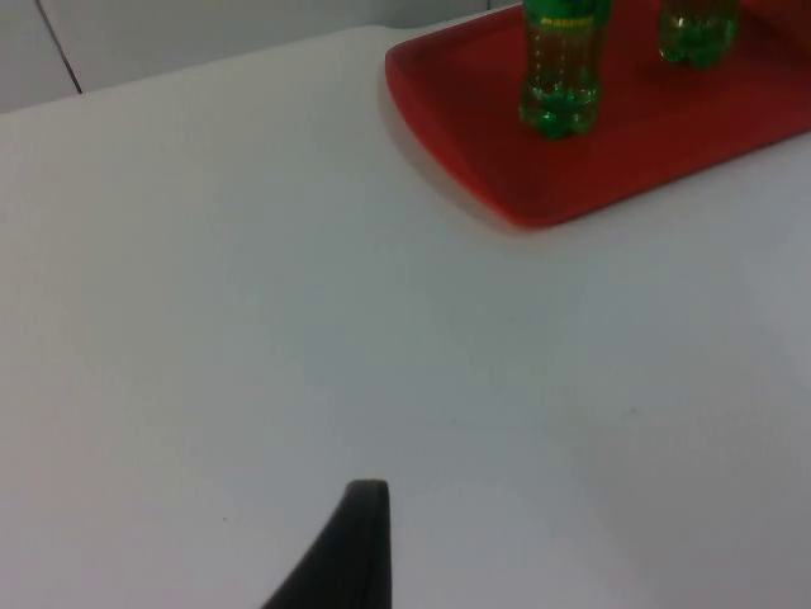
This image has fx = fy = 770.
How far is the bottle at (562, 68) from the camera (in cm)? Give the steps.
True size: about 5.2 cm
Endpoints: (527, 67), (598, 69)
Apparent size = sqrt((598 - 527)^2 + (69 - 67)^2) = 71 px
Distance = focal length * true size / apparent size = 770 * 5.2 / 71 = 56.4 cm
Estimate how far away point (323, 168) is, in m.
0.618
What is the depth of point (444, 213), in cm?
57.5
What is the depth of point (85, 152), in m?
0.654
